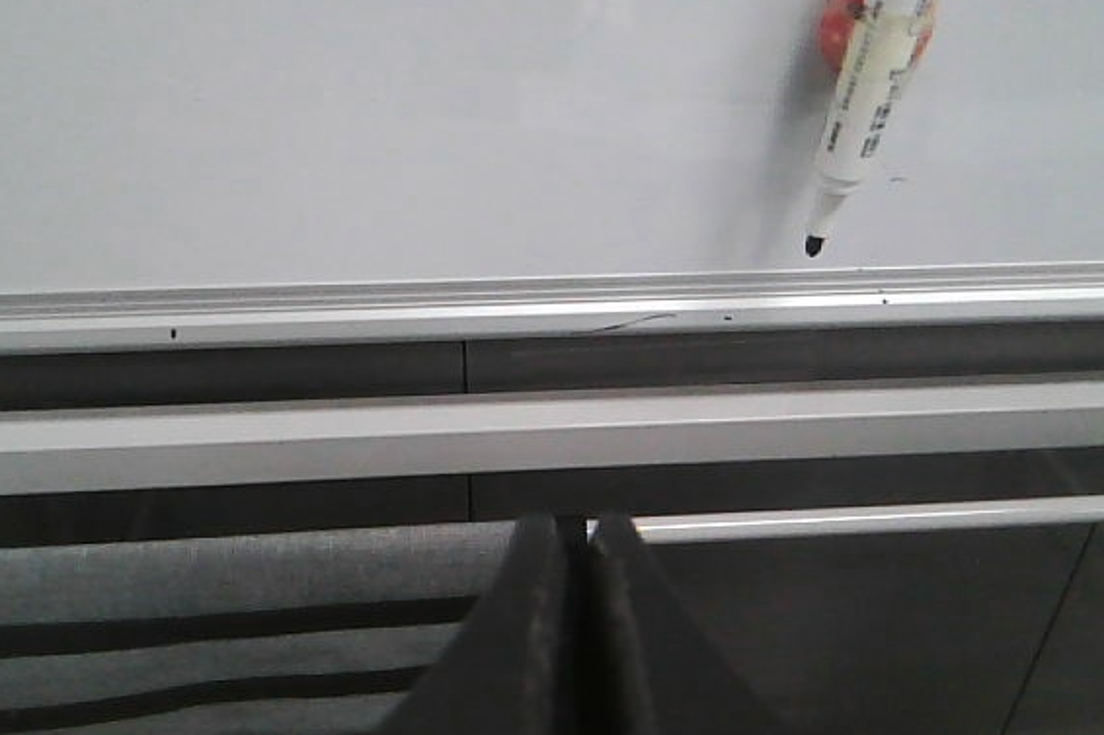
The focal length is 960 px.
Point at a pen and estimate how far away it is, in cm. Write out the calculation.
Location: (874, 67)
Edges: (847, 55), (906, 75)
Apparent size = √((906 - 847)² + (75 - 55)²) = 62 px
Actual size ≈ 1.5 cm
Depth = focal length × actual size / apparent size = 960 × 1.5 / 62 = 23.2 cm
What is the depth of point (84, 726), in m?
0.372
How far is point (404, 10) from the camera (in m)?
0.239
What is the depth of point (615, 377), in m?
0.322
